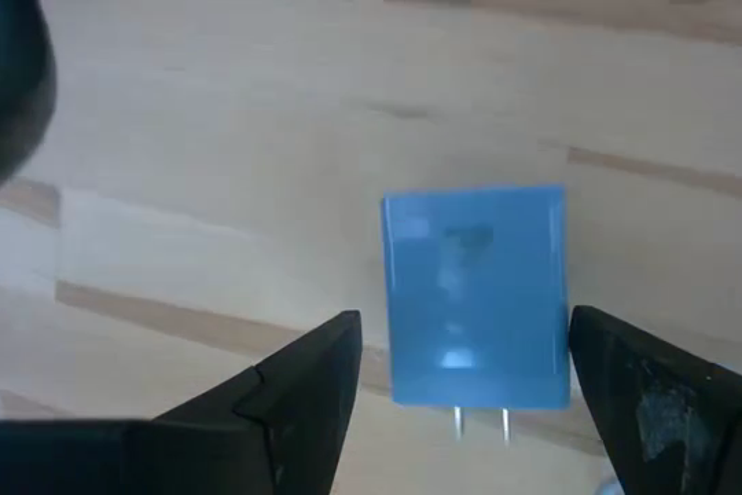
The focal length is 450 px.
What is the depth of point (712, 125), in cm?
11.9
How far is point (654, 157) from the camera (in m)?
0.123
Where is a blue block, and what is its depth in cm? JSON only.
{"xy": [474, 239], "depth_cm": 9.8}
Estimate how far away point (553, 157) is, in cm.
12.9
